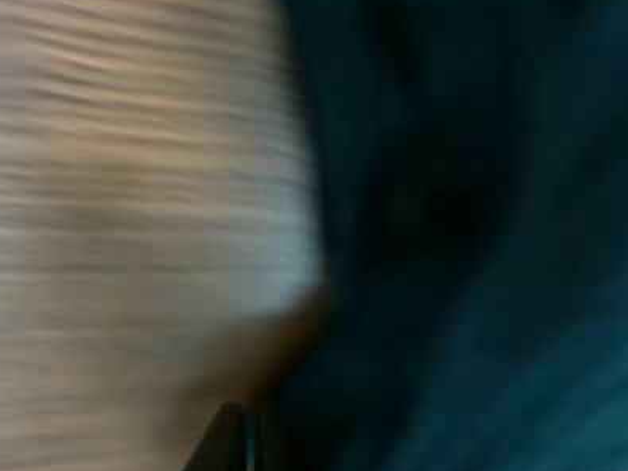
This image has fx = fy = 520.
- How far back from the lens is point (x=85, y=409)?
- 12.2 centimetres
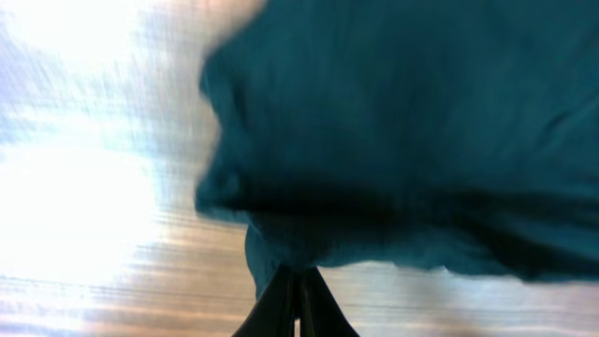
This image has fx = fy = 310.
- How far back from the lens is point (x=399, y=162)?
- 21.6 centimetres
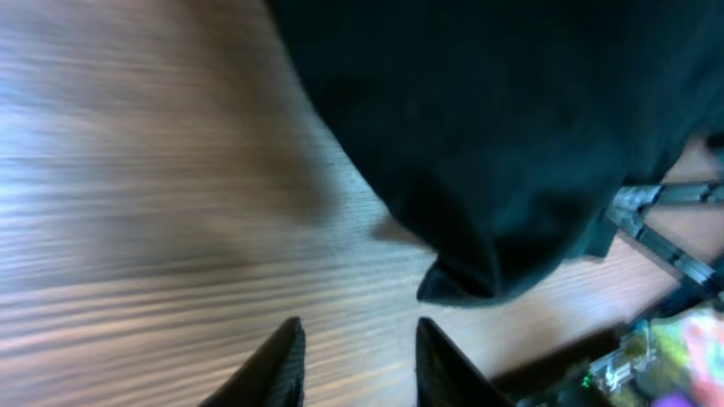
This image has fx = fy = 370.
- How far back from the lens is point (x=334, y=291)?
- 11.7 centimetres
